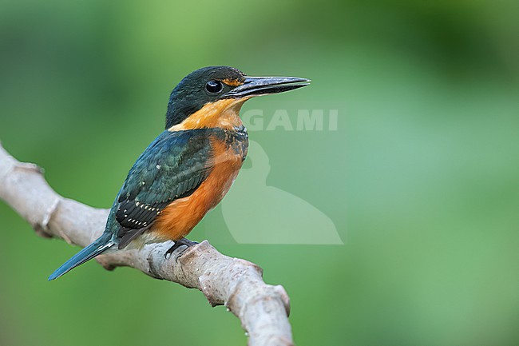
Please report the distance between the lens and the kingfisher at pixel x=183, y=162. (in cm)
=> 45 cm.
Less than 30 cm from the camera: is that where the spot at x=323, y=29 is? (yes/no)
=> No.
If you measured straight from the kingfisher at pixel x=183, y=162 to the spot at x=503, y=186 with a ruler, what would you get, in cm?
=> 14 cm.
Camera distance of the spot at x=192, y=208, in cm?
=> 45 cm.
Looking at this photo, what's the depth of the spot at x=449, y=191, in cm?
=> 50 cm.
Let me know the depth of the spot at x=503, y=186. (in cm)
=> 51 cm.
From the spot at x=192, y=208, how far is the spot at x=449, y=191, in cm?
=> 12 cm.
